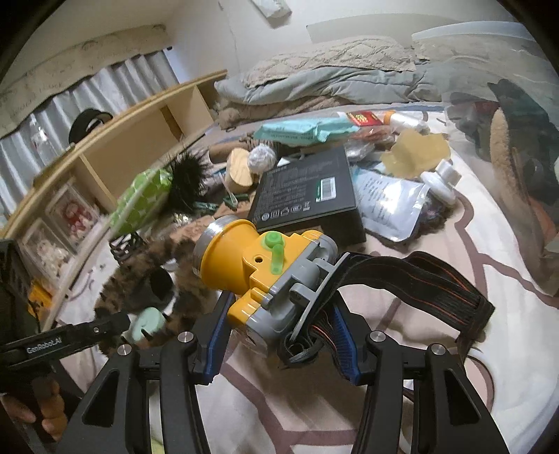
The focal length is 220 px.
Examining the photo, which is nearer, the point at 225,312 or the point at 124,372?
the point at 124,372

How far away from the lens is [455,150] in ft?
0.796

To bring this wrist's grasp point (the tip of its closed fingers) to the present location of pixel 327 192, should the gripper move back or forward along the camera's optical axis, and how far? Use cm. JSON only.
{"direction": "forward", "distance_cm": 3.9}

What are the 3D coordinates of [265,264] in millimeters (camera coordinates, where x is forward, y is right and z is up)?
(101, -8, -11)

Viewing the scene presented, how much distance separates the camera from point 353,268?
0.106 meters

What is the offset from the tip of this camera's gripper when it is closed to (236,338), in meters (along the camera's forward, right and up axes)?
(0.040, -0.041, -0.048)

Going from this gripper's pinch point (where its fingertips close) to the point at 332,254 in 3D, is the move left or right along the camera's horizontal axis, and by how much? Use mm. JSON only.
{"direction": "right", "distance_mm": 26}

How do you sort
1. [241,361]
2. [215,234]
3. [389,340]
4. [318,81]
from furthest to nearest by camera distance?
[318,81] → [241,361] → [215,234] → [389,340]

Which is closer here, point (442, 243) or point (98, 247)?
point (442, 243)

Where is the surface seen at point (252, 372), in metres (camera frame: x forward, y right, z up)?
(0.142, -0.023, -0.101)

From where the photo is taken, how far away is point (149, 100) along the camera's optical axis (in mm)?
611

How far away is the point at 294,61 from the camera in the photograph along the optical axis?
625 millimetres

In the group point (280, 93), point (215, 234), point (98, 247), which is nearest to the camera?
point (215, 234)

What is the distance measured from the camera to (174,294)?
0.240m

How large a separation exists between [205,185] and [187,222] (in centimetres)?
9.0

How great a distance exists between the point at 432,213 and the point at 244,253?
180 mm

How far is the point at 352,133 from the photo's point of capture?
26.4cm

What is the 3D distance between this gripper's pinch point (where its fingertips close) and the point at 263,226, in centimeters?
7.1

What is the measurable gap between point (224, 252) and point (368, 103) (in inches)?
28.38

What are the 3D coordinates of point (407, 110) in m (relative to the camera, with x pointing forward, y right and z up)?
(0.386, 0.304, 0.315)

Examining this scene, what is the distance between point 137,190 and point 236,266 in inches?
10.26

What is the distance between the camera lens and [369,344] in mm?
69

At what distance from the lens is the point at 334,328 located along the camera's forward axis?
8.9 centimetres

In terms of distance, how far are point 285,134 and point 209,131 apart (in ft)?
2.792

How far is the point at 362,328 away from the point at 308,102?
0.808 metres

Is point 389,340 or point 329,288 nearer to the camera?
point 389,340

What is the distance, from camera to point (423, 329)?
0.391 feet
